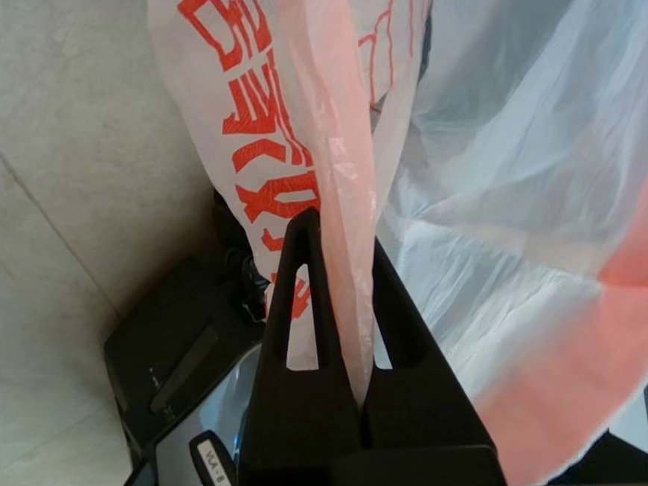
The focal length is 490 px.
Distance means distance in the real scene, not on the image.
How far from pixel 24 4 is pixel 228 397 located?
0.37 metres

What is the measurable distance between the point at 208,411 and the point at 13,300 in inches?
10.67

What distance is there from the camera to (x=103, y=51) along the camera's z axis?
16.40 inches

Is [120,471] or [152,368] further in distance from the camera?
[120,471]

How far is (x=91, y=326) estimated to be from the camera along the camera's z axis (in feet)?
1.97

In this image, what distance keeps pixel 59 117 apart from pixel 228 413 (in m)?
0.32

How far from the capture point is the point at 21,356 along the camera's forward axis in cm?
56.2

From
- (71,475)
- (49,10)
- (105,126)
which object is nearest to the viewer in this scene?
(49,10)

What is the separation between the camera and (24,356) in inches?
22.25

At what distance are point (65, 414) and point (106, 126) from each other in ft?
1.47

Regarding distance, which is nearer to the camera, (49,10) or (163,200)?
(49,10)

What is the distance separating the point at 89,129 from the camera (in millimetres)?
451

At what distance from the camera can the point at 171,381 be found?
44.0cm

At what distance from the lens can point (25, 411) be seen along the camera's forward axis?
618 millimetres

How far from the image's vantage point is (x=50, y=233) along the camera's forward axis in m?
0.49

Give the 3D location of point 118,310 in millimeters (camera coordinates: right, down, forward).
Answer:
(-268, 88, 610)

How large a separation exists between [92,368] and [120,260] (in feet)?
0.61

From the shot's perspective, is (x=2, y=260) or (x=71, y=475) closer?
(x=2, y=260)

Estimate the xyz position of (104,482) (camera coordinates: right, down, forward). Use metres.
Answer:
(-0.391, 0.427, 0.828)

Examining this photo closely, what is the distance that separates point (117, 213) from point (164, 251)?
88mm

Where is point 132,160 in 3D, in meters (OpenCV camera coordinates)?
(-0.203, -0.088, 0.497)

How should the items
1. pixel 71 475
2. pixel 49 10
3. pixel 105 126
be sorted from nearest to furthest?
pixel 49 10 → pixel 105 126 → pixel 71 475

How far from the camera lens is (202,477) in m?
0.37
